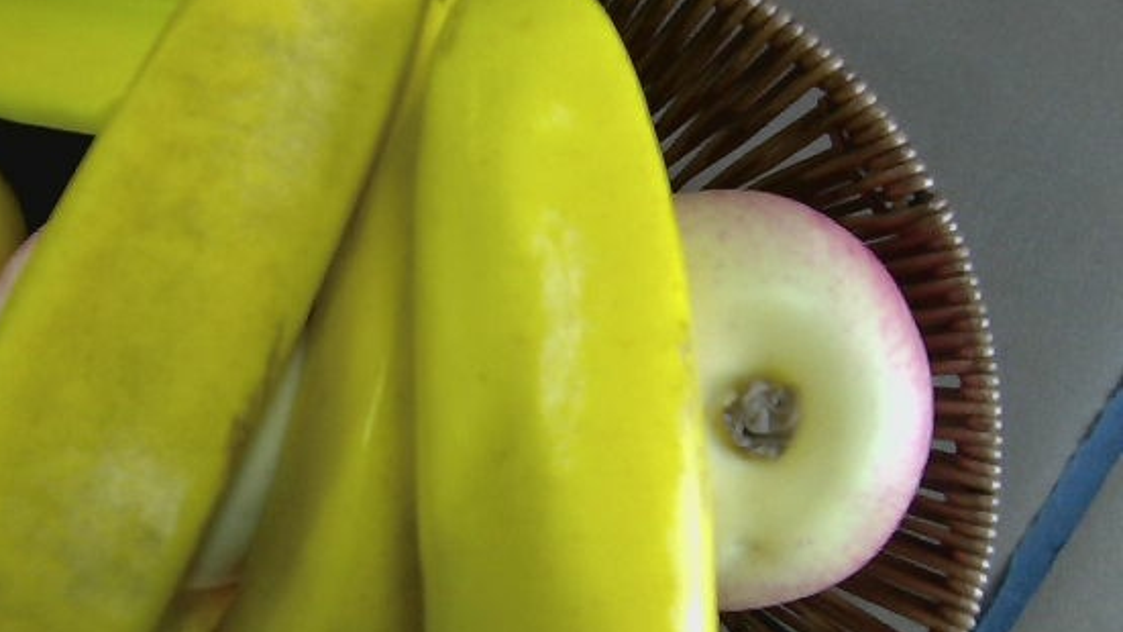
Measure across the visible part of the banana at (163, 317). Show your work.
Physical size ≈ 3.6 cm
Edge pixels: (33, 255), (275, 371)
Size in the image = √((275 − 33)² + (371 − 255)²) = 268 px
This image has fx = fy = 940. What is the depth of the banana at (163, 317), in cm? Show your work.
Depth = focal length × physical size / size in the image = 940 × 3.6 / 268 = 12.6 cm
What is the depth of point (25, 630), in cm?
12.2
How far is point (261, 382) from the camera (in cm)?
13.3
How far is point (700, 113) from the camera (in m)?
0.21
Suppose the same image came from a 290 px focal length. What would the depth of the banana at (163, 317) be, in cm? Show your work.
Depth = focal length × physical size / size in the image = 290 × 3.6 / 268 = 3.9 cm
